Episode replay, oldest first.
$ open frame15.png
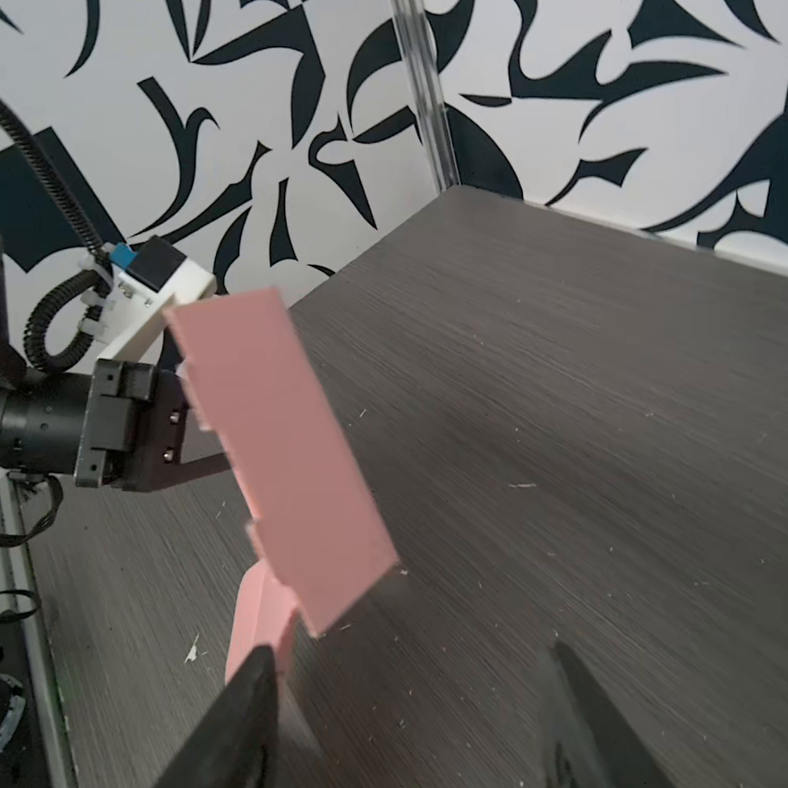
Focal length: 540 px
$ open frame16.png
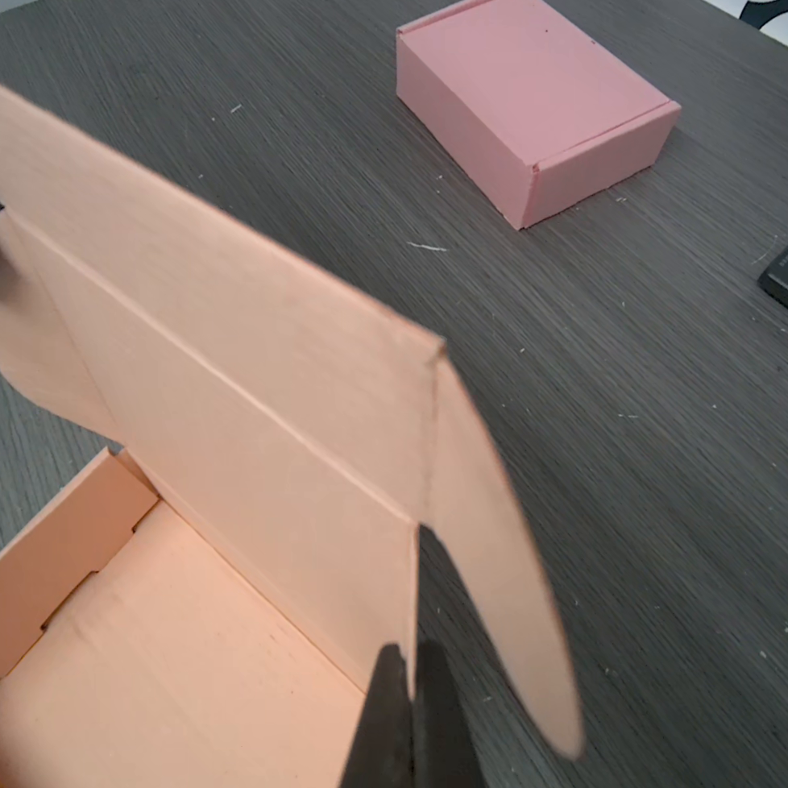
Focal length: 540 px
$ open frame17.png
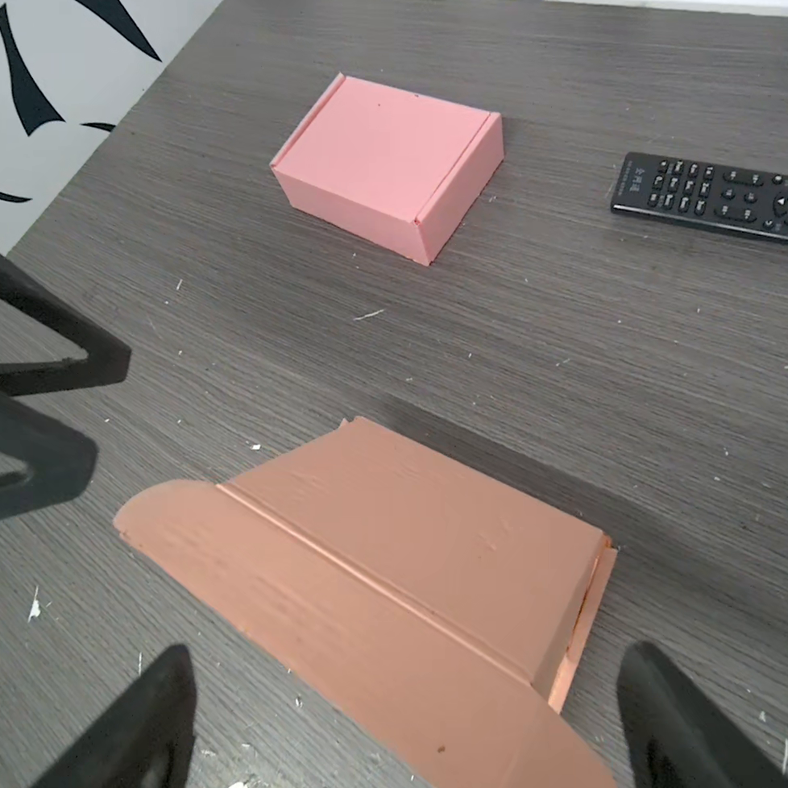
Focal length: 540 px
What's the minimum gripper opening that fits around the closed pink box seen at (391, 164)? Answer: ~11.2 centimetres
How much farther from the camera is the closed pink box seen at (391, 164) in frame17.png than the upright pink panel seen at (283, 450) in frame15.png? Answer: 23.0 centimetres
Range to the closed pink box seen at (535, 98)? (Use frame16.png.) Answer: ~31.7 centimetres
